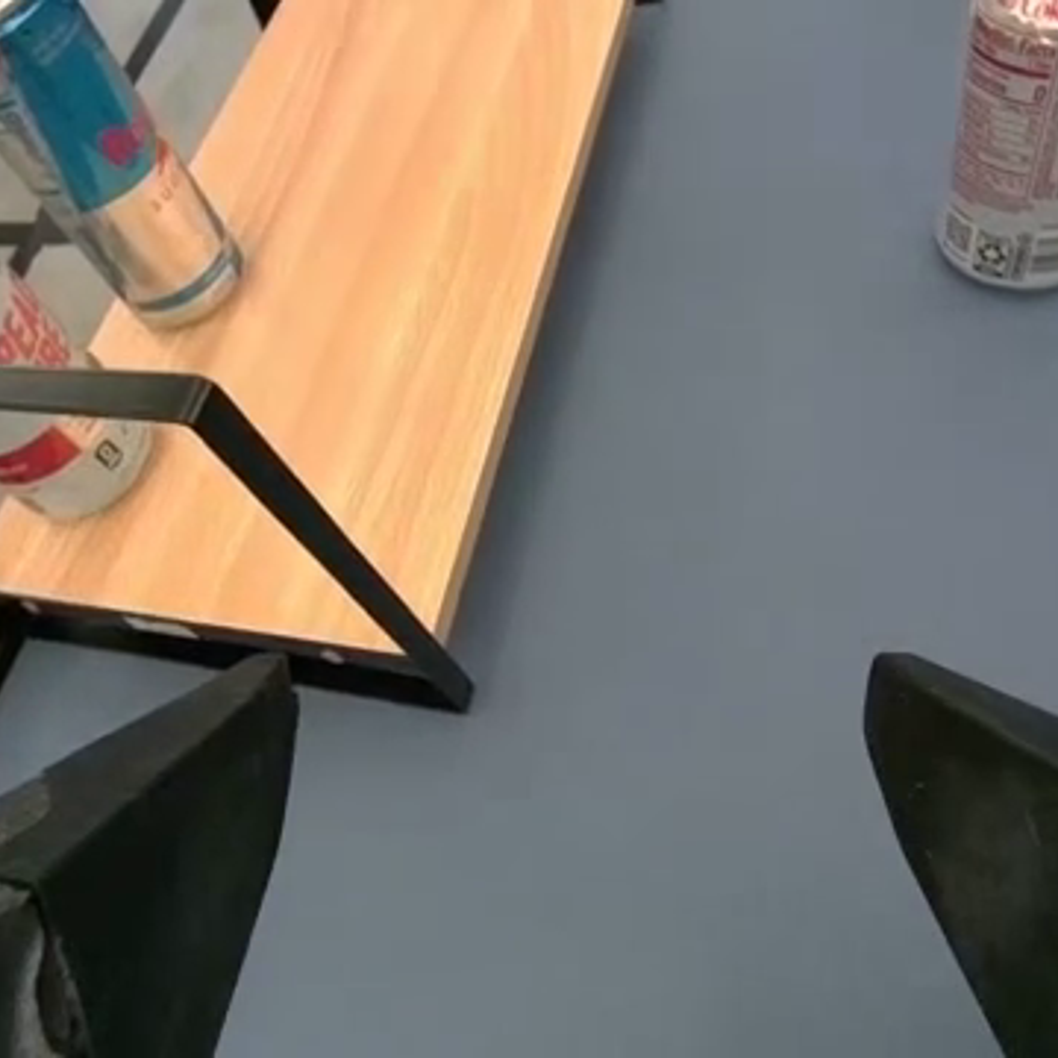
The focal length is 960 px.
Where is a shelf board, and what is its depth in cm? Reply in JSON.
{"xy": [398, 145], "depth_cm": 43.5}
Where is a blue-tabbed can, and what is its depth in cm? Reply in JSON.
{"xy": [19, 57], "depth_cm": 29.8}
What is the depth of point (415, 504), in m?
0.33
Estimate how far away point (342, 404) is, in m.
0.37
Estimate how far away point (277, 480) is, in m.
0.21
